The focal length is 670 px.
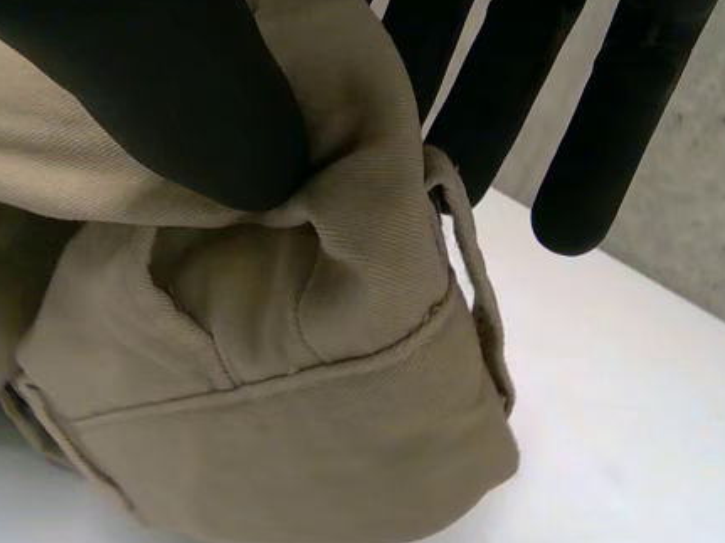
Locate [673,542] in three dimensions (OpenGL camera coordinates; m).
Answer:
(0.196, -0.170, -0.425)

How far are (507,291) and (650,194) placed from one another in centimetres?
20.1

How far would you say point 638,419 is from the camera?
0.50m

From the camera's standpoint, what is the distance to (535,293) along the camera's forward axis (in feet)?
1.93

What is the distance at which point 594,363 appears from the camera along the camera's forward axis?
53.6 centimetres

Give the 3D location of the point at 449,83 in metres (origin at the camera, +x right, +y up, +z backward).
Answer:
(0.098, 0.212, -0.734)

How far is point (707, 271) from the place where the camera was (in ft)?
2.11

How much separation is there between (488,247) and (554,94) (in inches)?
7.43

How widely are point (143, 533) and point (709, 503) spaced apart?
1.198ft

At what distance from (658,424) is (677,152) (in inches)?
10.83

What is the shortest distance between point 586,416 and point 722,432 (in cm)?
12.0

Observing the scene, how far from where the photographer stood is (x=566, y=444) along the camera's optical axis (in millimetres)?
462

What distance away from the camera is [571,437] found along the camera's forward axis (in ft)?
1.54

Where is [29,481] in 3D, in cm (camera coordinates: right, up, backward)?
(-17.0, -10.7, -34.3)

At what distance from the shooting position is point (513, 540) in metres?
0.40

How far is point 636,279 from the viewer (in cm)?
65.7

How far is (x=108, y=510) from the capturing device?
34.4 centimetres
